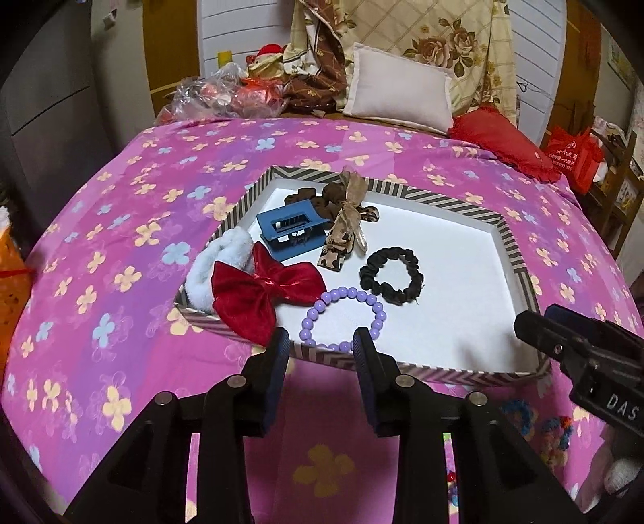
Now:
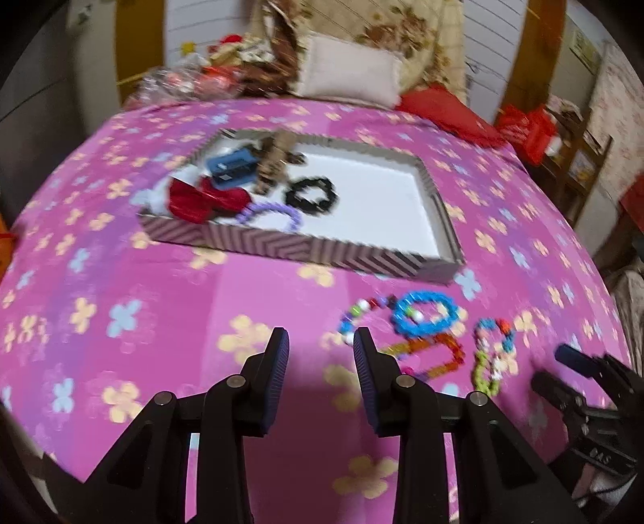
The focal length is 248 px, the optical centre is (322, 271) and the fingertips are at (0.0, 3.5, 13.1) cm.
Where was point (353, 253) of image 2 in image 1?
[451, 376]
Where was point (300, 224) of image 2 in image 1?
[383, 318]
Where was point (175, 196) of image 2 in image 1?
[223, 291]
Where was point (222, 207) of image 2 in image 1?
[287, 298]
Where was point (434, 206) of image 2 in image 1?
[520, 286]
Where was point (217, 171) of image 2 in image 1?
[273, 233]
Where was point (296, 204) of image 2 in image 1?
[376, 288]
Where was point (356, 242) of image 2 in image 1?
[458, 369]
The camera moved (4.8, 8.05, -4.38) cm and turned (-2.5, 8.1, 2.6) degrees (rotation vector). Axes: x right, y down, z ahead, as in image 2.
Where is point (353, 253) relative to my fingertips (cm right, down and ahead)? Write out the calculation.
In image 1: (451, 376)
Lens distortion: too large to triangulate
Depth by eye ≈ 20.9 cm
Right of the camera = (x − centre x) × depth ÷ focal length = (353 − 322) × 20.9 ÷ 248 = 2.6 cm
Down from the camera = (y − centre y) × depth ÷ focal length = (253 − 271) × 20.9 ÷ 248 = -1.5 cm
From the fingertips = (right, down, depth) − fingertips = (2.6, -1.5, 20.9) − (0.0, 3.5, 13.1) = (2.6, -5.0, 7.8) cm
Would the fingertips close on that exact spot? no
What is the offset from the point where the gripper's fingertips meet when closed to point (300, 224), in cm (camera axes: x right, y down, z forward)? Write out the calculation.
In image 1: (383, 318)
Lens distortion: small
Without the rotation = (383, 318) rotated by (2.5, -8.1, -2.6) degrees = (348, 304)
Disparity in y = 304 − 224 = 80 px
Pixels from centre = 304 − 271 = 33 px
Depth = (focal length × move down − pixels from centre × move ahead) ÷ disparity = (248 × 8.05 − 33 × (-4.38)) ÷ 80 = (1996.4 − (-144.54)) ÷ 80 = 2140.94 ÷ 80 = 26.8 cm
Right of the camera = (x − centre x) × depth ÷ focal length = (300 − 322) × 26.8 ÷ 248 = -2.4 cm
Down from the camera = (y − centre y) × depth ÷ focal length = (224 − 271) × 26.8 ÷ 248 = -5.1 cm
From the fingertips = (right, down, depth) − fingertips = (-2.4, -5.1, 26.8) − (0.0, 3.5, 13.1) = (-2.4, -8.6, 13.7) cm
Would the fingertips close on that exact spot? no
